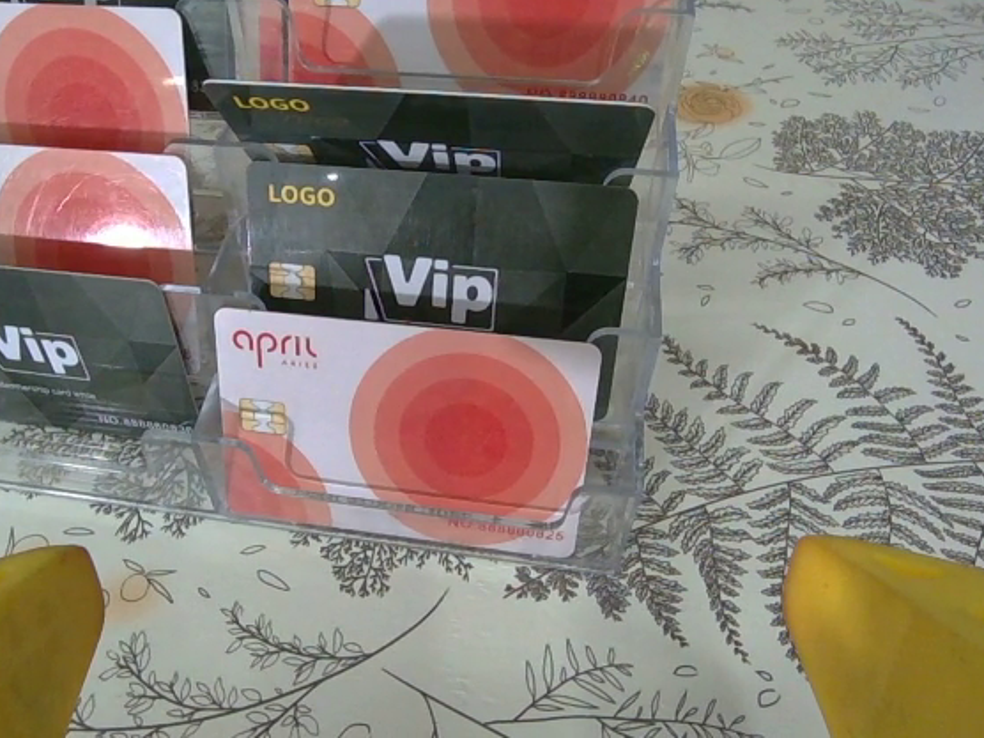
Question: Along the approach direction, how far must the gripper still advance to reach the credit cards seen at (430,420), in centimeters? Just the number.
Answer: 6.0

